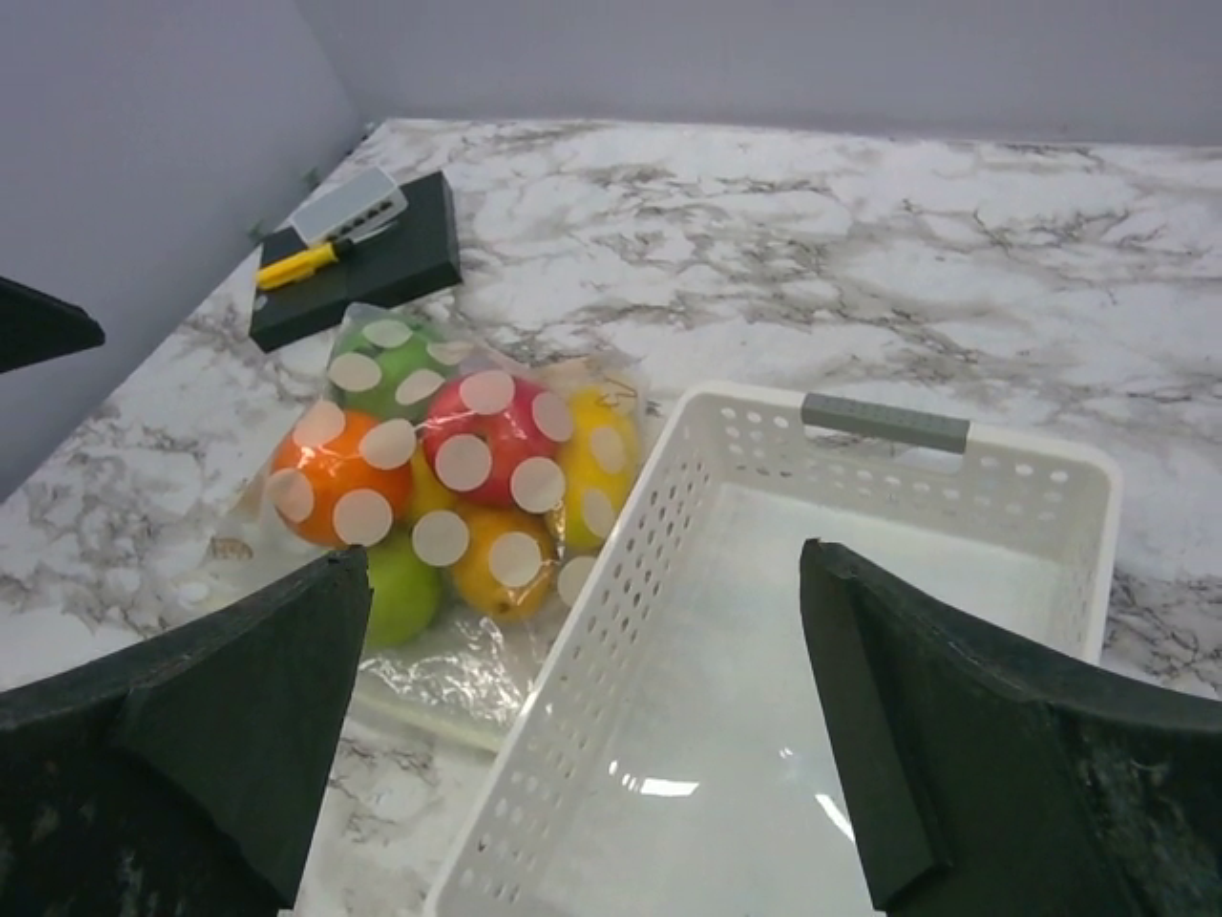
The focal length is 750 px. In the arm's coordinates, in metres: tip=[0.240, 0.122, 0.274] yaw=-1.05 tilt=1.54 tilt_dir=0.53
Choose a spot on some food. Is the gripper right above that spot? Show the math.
Food: at (503, 577)
Where the gripper would land: (757, 838)
Error right in the image ~ -0.115 m
Error up in the image ~ 0.126 m
Image right, in the arm's axes = (cos(yaw), sin(yaw)) = (cos(-1.05), sin(-1.05)) = (0.498, -0.867)
Image up, in the arm's axes = (-sin(yaw), cos(yaw)) = (0.867, 0.498)
Move = error right * image right + error up * image up = -0.115 * (0.498, -0.867) + 0.126 * (0.867, 0.498) = (0.052, 0.162) m
Target = tip + move = (0.240, 0.122) + (0.052, 0.162) = (0.292, 0.284) m
Distance to move = sqrt(0.052**2 + 0.162**2) = 0.170 m
Lined up (within 0.02 m)? 0.170 >= 0.02, so no
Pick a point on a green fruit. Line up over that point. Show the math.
Green fruit: at (405, 583)
Where the gripper would land: (757, 838)
Error right in the image ~ -0.173 m
Error up in the image ~ 0.130 m
Image right, in the arm's axes = (cos(yaw), sin(yaw)) = (cos(-1.05), sin(-1.05)) = (0.498, -0.867)
Image up, in the arm's axes = (-sin(yaw), cos(yaw)) = (0.867, 0.498)
Move = error right * image right + error up * image up = -0.173 * (0.498, -0.867) + 0.130 * (0.867, 0.498) = (0.027, 0.215) m
Target = tip + move = (0.240, 0.122) + (0.027, 0.215) = (0.267, 0.337) m
Distance to move = sqrt(0.027**2 + 0.215**2) = 0.217 m
Lined up before moving (within 0.02 m)? 0.217 >= 0.02, so no
